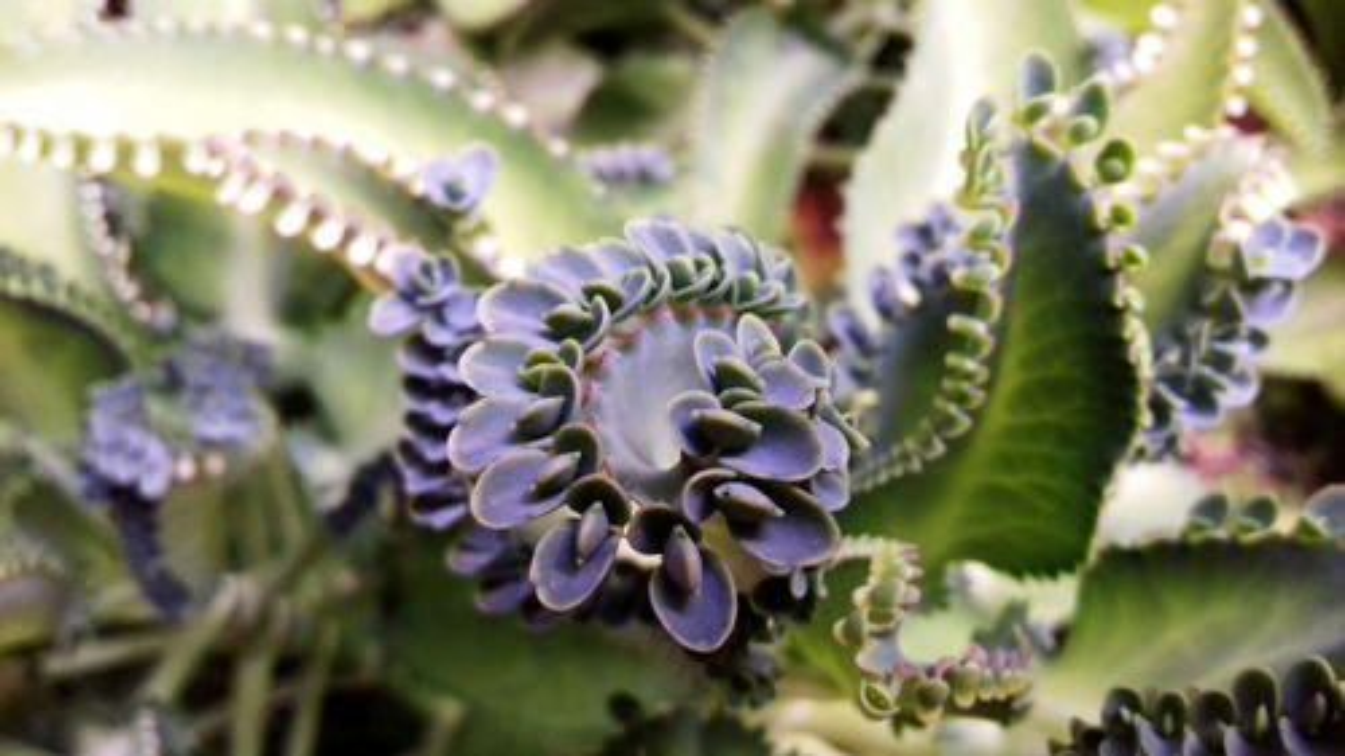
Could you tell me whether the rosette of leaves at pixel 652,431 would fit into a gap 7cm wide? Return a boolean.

true

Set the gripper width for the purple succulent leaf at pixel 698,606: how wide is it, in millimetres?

9mm

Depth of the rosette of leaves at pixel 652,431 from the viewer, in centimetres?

29.4cm

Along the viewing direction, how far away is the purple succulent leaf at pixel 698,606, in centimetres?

27.6cm

